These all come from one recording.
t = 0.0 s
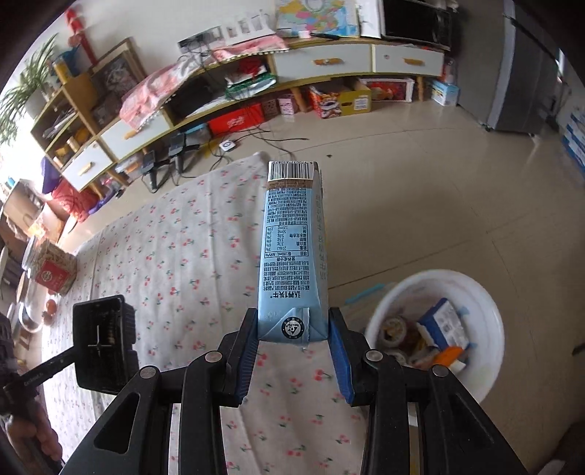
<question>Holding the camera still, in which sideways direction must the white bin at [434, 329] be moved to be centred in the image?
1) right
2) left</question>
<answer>2</answer>
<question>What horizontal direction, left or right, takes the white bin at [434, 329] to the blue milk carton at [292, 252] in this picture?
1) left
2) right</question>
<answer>1</answer>
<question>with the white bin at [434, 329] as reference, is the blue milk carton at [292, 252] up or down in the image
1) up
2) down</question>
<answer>1</answer>
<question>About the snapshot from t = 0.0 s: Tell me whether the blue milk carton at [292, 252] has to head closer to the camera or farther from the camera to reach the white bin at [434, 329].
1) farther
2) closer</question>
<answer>1</answer>
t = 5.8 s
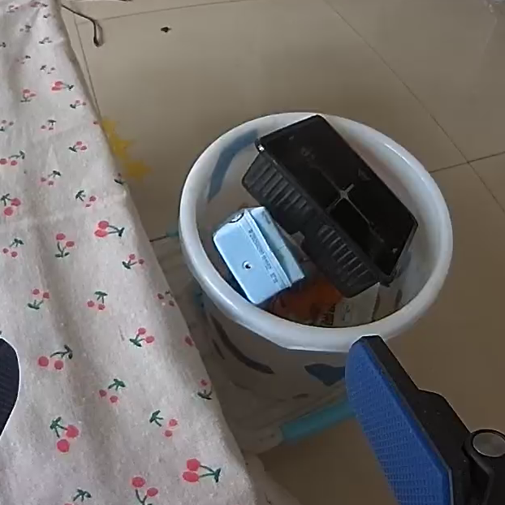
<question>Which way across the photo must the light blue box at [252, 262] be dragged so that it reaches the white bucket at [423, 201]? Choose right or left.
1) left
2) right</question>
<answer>2</answer>
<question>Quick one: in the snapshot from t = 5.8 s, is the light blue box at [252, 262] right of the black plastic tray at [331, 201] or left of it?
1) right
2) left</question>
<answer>2</answer>
